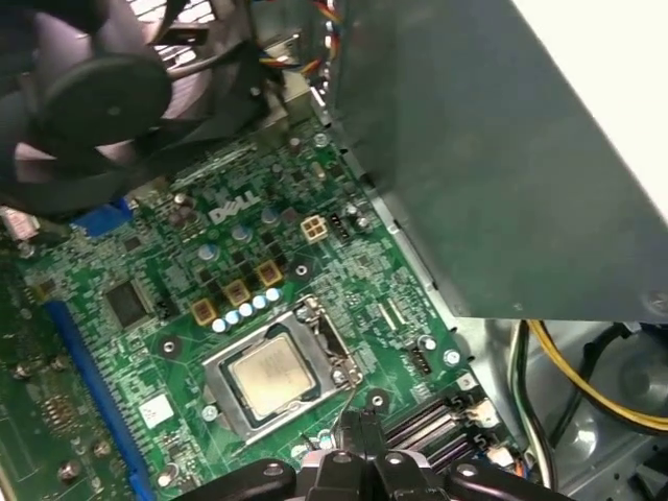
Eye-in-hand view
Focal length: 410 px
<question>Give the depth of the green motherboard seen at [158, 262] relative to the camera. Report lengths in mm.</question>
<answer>209</answer>
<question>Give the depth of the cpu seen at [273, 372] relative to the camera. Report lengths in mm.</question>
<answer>198</answer>
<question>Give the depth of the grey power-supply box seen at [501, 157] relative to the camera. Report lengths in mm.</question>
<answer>111</answer>
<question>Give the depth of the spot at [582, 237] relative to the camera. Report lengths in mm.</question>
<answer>98</answer>
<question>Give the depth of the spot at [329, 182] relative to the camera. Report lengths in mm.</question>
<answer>220</answer>
